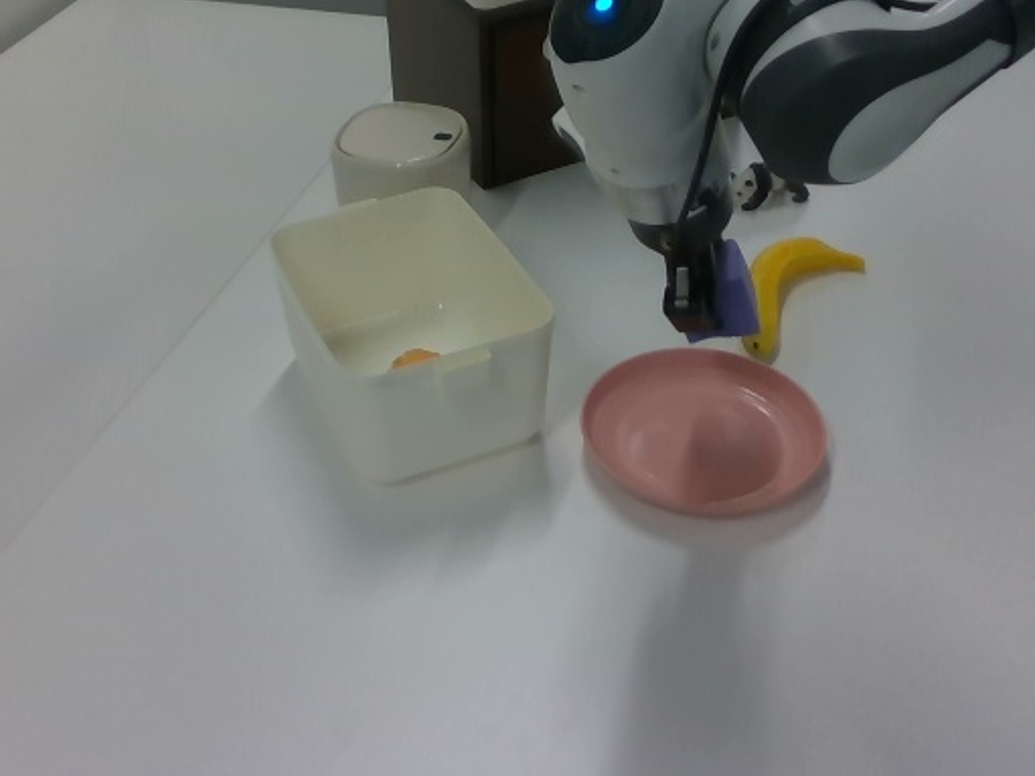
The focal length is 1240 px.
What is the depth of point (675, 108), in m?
0.720
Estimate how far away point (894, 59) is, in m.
0.649
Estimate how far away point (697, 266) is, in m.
0.877
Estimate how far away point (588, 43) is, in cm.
68.8
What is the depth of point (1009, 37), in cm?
67.0
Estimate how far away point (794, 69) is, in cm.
66.5
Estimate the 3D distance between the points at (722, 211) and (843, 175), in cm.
16.5
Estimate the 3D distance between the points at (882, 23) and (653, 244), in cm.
23.9
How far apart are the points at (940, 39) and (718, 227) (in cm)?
22.3
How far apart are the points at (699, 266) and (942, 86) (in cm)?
24.9
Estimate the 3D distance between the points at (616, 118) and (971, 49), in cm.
19.1
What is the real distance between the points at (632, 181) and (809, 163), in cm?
12.7
